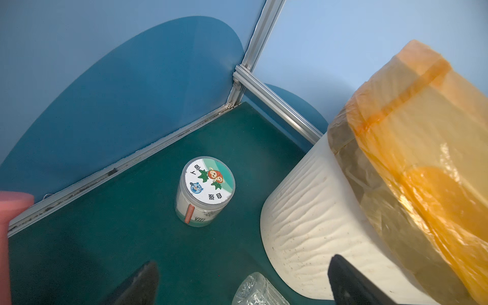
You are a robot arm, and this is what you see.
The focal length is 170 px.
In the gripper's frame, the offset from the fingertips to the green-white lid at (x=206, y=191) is 4.9 cm to the left, 5.2 cm down and 13.4 cm forward.
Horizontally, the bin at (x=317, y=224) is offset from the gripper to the right.
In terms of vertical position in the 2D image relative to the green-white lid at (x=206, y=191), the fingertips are further down.
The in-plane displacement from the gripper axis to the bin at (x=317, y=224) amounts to 9.4 cm to the right and 6.8 cm down.
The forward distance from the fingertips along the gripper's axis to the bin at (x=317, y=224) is 9.3 cm.
